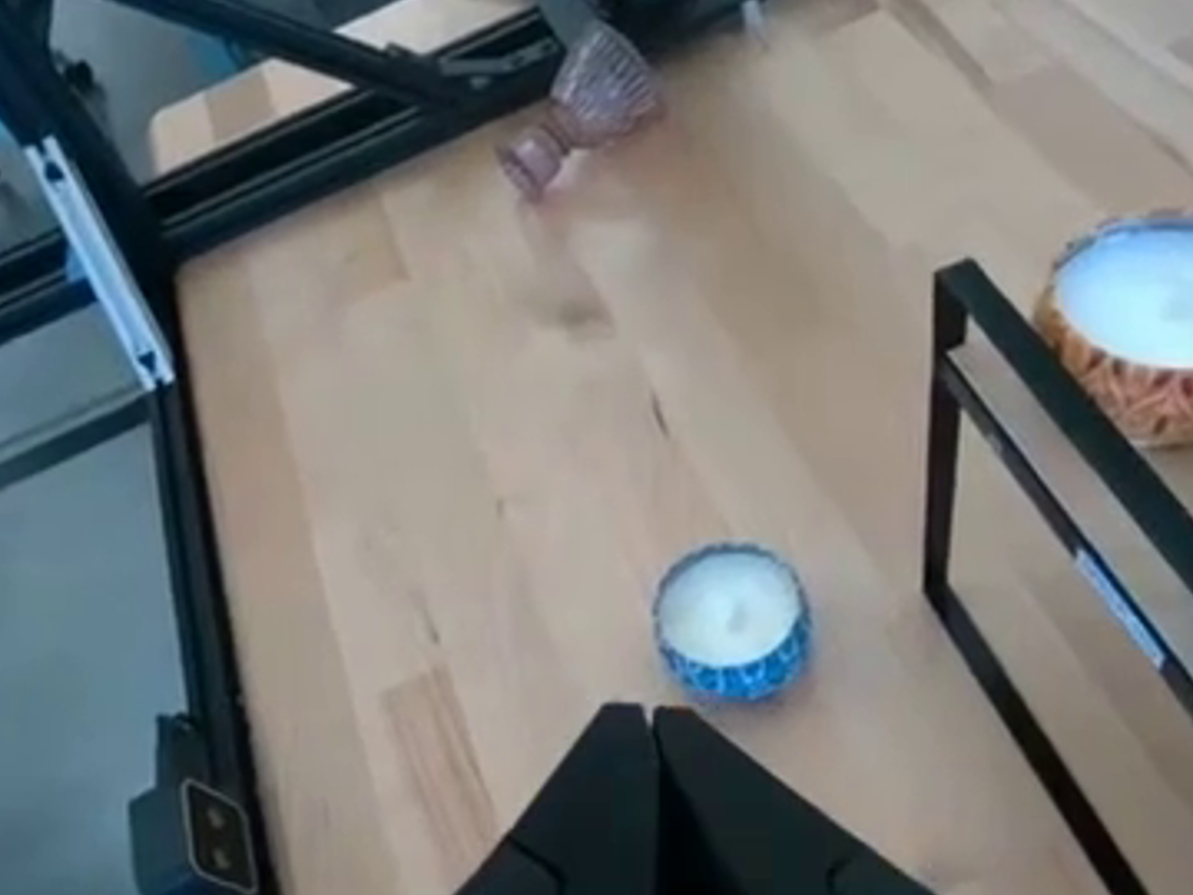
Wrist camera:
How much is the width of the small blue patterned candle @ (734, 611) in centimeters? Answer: 6.1
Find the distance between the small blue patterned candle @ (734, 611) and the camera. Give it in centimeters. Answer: 43.1
